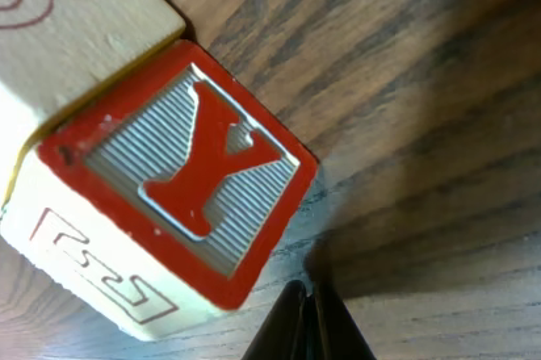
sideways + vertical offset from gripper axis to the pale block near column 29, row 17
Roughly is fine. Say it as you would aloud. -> Left by three centimetres and up by six centimetres.
